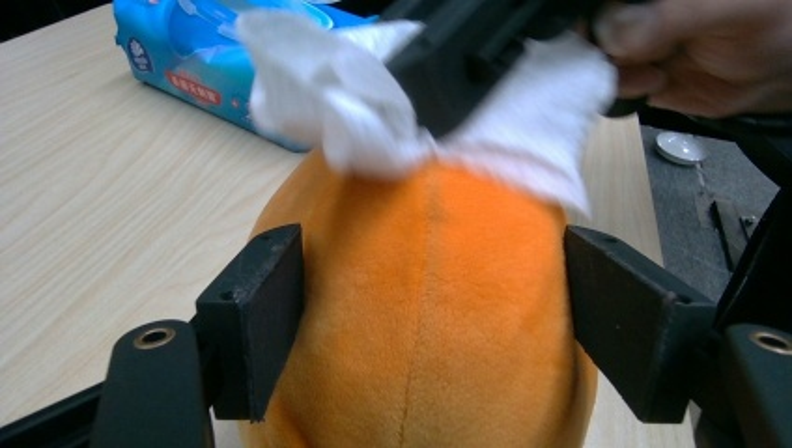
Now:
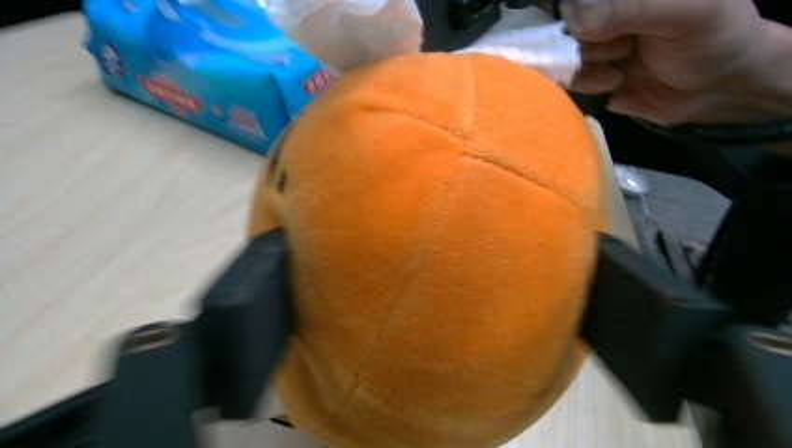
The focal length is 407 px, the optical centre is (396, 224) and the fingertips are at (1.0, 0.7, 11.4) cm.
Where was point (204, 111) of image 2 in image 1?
[224, 104]
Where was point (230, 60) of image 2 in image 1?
[245, 57]
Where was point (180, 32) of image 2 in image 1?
[199, 27]
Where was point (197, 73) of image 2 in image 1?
[215, 69]
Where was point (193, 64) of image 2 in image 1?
[211, 60]
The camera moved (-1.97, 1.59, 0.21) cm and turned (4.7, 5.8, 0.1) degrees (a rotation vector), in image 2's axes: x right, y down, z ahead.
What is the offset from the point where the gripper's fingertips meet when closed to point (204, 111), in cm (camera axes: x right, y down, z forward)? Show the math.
Same point in image 1: (224, 104)
Lens distortion: small
With the camera's turn undone = (224, 104) rotated by (-4.7, -5.8, -0.1) degrees = (177, 135)
Disparity in x = 177 - 204 = -27 px
Pixels from centre = 177 - 396 = -219 px
Depth = (focal length * move right - pixels from centre * move ahead) / disparity = (407 * (-1.97) - (-219) * 0.21) / (-27) = (-801.79 - (-45.99)) / (-27) = -755.8 / (-27) = 28.0 cm
Right of the camera ~ -13.3 cm
Down from the camera ~ -7.9 cm
Offset = (right, down, depth) - fingertips = (-13.3, -7.9, 28.0) - (1.0, 0.7, 11.4) = (-14.3, -8.6, 16.6) cm
Would closing now pinch that exact spot? no
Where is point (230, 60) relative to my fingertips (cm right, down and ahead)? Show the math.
Same point in image 1: (245, 57)
Lens distortion: small
With the camera's turn undone = (245, 57) rotated by (-4.7, -5.8, -0.1) degrees = (201, 89)
Disparity in x = 201 - 230 = -29 px
Pixels from centre = 201 - 396 = -195 px
Depth = (focal length * move right - pixels from centre * move ahead) / disparity = (407 * (-1.97) - (-195) * 0.21) / (-29) = (-801.79 - (-40.95)) / (-29) = -760.84 / (-29) = 26.2 cm
Right of the camera = (x - centre x) * depth / focal length = (230 - 396) * 26.2 / 407 = -10.7 cm
Down from the camera = (y - centre y) * depth / focal length = (60 - 224) * 26.2 / 407 = -10.6 cm
Offset = (right, down, depth) - fingertips = (-10.7, -10.6, 26.2) - (1.0, 0.7, 11.4) = (-11.7, -11.3, 14.8) cm
Would closing now pinch that exact spot? no
